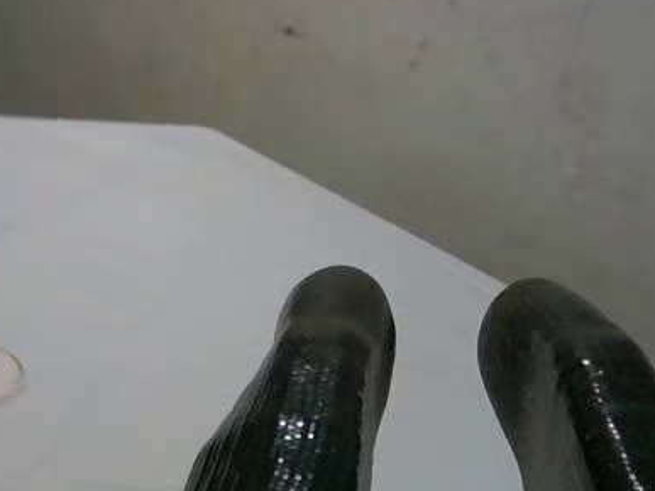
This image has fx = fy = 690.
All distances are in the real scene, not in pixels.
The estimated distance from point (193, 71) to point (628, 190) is 25.7 inches.
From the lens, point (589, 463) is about 2.5 inches away.
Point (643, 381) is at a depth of 2.7 inches.
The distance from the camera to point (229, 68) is 37.9 inches.
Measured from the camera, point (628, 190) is 24.0 inches away.
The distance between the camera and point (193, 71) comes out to 40.0 inches.
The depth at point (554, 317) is 3.2 inches.
